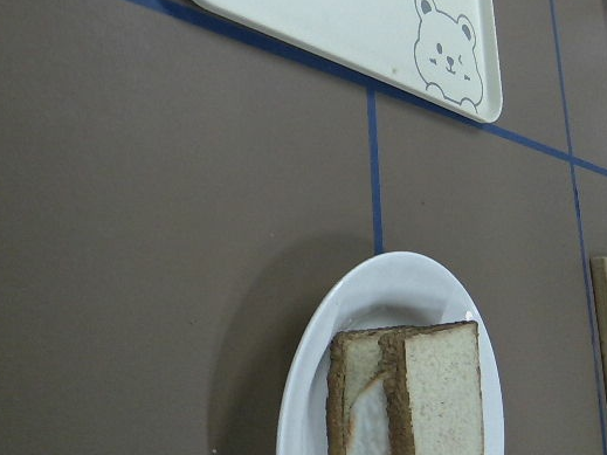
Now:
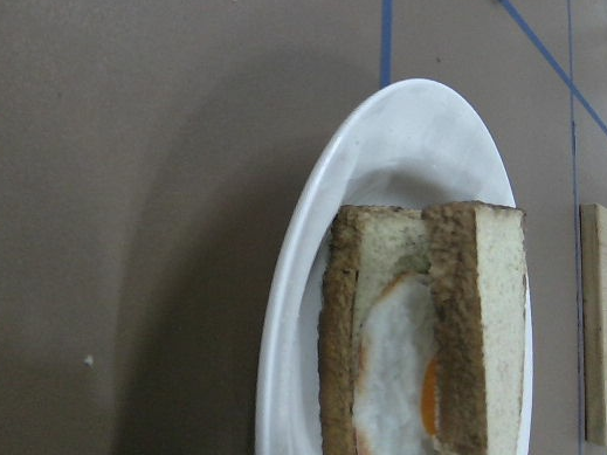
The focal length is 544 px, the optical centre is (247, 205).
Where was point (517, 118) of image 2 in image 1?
[506, 213]
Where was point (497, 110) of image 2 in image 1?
[483, 215]
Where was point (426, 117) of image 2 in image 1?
[393, 276]
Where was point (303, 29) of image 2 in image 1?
[314, 230]
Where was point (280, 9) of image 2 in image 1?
[298, 225]
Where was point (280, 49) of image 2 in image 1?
[300, 248]
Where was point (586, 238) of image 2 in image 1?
[598, 287]
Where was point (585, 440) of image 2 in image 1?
out of view
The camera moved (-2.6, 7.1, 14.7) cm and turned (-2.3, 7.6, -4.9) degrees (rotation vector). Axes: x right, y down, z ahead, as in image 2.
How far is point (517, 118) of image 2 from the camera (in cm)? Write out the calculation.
In image 1: (506, 213)
Lens distortion: small
Without the rotation = (506, 213) rotated by (2.3, -7.6, 4.9) degrees = (422, 209)
Parallax in x = 422 − 517 = -95 px
Pixels from centre = 422 − 247 = 175 px
Depth = (focal length × move right − pixels from centre × move ahead) ÷ parallax = (544 × (-2.6) − 175 × 14.7) ÷ (-95) = (-1414.4 − 2572.5) ÷ (-95) = -3986.9 ÷ (-95) = 42.0 cm
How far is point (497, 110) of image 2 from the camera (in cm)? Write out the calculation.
In image 1: (483, 215)
Lens distortion: small
Without the rotation = (483, 215) rotated by (2.3, -7.6, 4.9) degrees = (401, 209)
Parallax in y = 209 − 110 = 99 px
Pixels from centre = 209 − 205 = 4 px
Depth = (focal length × move down − pixels from centre × move ahead) ÷ parallax = (544 × 7.1 − 4 × 14.7) ÷ 99 = (3862.4 − 58.8) ÷ 99 = 3803.6 ÷ 99 = 38.4 cm
